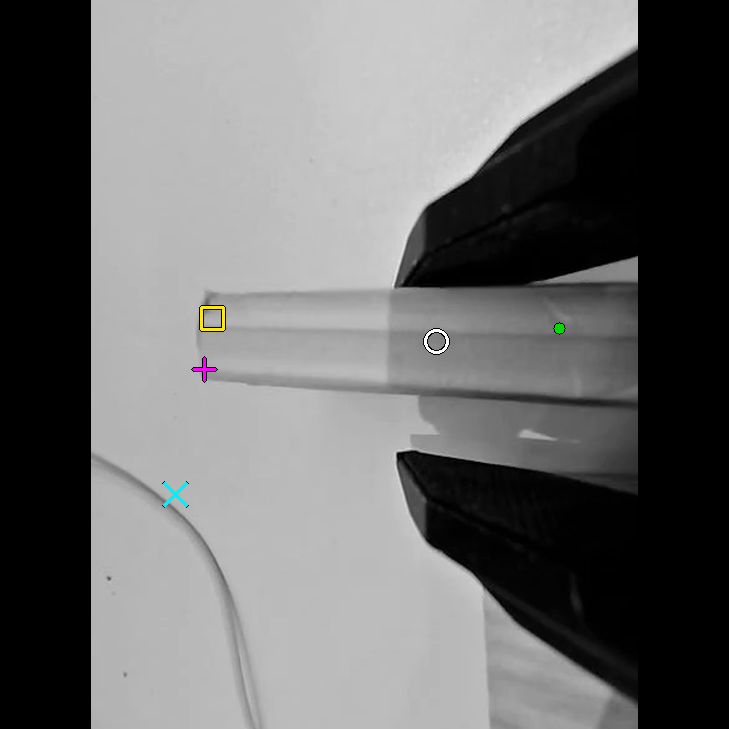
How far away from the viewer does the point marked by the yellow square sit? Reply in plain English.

I'd say 9.1 cm.

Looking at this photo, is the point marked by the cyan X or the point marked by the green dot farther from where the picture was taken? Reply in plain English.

That's the point marked by the cyan X.

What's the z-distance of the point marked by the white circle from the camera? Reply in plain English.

I'd say 7.2 cm.

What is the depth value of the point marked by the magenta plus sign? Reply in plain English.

9.3 cm.

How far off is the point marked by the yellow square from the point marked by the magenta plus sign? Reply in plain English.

roughly 1.2 cm

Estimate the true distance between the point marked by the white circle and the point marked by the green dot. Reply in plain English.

About 2.1 cm.

